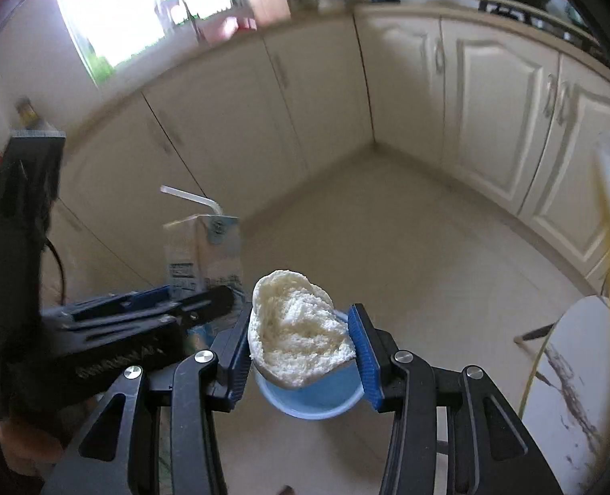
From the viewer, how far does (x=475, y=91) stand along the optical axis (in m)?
0.564

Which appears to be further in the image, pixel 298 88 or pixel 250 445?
pixel 298 88

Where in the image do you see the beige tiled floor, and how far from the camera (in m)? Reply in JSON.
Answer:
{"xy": [384, 237], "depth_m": 0.949}

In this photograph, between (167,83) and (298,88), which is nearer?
(167,83)

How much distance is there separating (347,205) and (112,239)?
1.008 metres

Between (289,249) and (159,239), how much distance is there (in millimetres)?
545

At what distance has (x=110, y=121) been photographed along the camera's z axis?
51.6cm

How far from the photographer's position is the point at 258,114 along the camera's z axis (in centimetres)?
85.2

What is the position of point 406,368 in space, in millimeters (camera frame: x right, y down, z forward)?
(31, 37, 64)

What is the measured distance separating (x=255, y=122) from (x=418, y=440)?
100.8 cm

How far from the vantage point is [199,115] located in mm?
711

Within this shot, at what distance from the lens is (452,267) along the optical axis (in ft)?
2.591

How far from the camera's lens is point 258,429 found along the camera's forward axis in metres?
0.609

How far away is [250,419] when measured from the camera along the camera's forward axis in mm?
634

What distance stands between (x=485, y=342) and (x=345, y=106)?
117.0 centimetres

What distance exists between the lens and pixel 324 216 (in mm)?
1097

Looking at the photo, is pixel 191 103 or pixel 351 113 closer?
pixel 191 103

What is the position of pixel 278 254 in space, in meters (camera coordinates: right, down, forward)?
(-0.112, 0.030, 1.028)
